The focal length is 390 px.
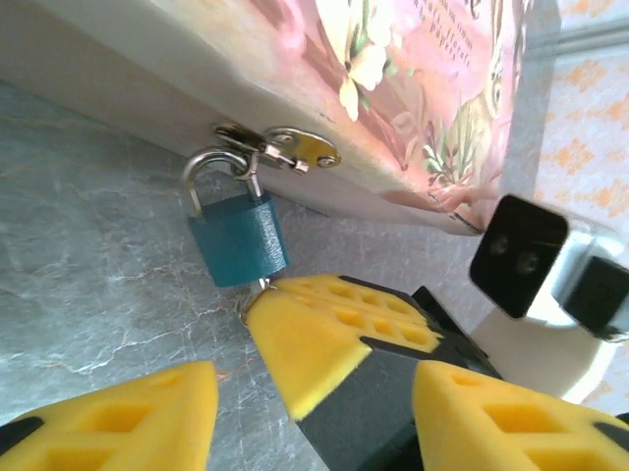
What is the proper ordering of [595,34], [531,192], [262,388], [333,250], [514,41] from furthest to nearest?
[595,34] > [531,192] > [333,250] > [262,388] > [514,41]

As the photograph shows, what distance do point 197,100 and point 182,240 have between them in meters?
0.08

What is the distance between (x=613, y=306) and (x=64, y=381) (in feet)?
0.59

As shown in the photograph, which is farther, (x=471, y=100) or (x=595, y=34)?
(x=595, y=34)

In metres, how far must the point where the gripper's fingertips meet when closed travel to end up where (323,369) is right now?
0.02

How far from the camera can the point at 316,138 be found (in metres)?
0.09

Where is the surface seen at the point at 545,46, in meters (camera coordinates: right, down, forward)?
(0.338, -0.272, 0.548)

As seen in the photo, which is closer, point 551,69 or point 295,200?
point 295,200

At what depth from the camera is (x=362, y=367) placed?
0.379 ft

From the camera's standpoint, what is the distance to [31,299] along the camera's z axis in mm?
118

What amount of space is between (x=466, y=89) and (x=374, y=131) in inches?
2.32

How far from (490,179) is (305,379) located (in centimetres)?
11.5

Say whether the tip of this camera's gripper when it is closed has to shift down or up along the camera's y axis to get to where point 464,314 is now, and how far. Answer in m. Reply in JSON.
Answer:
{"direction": "down", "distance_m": 0.049}

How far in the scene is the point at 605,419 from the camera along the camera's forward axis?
64 millimetres

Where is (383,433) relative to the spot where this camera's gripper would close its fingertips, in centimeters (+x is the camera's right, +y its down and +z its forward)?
(2.3, 2.8, 3.0)

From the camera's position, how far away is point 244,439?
191 mm

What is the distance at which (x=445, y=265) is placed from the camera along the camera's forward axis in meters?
0.36

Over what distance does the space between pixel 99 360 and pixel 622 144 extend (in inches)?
29.76

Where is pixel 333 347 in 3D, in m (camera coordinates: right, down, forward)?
(0.007, 0.034, 0.116)

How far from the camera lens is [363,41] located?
9.0 centimetres

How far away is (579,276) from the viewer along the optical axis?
0.427 feet

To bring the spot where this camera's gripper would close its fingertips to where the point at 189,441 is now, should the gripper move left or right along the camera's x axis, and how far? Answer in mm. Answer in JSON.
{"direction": "left", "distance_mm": 25}

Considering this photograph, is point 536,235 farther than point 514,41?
No

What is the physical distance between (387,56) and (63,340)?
0.432ft

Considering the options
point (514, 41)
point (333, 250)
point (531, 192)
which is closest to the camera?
point (514, 41)

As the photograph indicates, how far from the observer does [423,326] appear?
0.14 m

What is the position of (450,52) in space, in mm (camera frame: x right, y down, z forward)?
(45, -59, 124)
